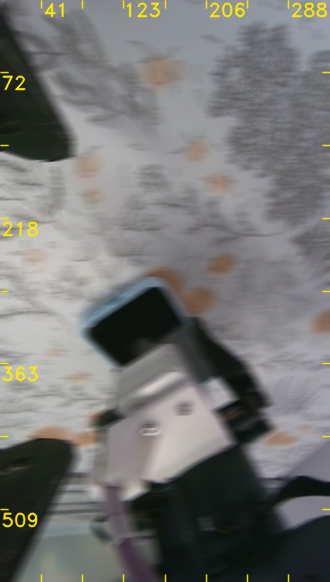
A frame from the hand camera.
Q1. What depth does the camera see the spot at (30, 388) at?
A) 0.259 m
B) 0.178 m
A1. A

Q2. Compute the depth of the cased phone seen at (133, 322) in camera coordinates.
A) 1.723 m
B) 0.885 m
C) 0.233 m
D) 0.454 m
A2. C

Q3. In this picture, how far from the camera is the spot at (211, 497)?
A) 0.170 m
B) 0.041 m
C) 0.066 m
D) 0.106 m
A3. A

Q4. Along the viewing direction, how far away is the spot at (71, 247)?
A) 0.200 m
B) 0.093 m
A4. A

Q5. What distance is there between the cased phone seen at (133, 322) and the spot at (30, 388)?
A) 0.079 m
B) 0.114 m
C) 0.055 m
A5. B

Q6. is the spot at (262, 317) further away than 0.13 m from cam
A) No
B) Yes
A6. B

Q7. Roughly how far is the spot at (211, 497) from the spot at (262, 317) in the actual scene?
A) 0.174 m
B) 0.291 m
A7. A

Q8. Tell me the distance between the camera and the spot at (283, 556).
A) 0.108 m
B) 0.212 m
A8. A

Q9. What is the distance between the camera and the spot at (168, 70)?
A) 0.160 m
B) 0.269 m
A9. A

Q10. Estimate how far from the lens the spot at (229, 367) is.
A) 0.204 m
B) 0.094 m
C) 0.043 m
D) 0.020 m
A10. A

